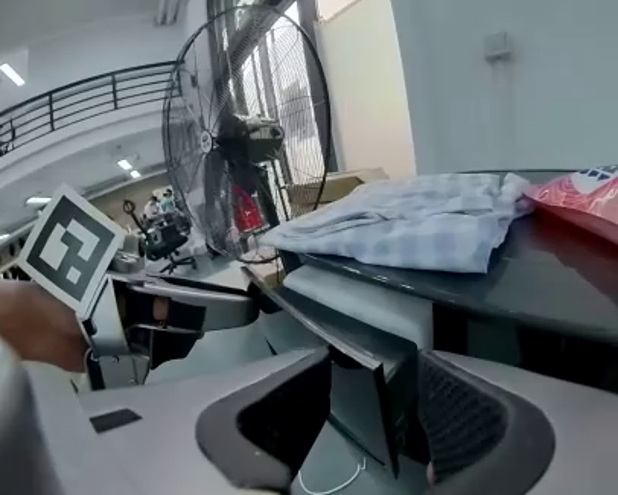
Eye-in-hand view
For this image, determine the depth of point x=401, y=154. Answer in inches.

I'd estimate 50.0 inches.

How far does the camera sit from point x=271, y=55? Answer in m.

It's roughly 1.979 metres from the lens.

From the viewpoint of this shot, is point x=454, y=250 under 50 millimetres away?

no

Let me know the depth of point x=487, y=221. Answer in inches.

About 4.3 inches.

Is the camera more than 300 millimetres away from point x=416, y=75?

yes

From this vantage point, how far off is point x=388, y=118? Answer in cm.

Depth: 123.4 centimetres.

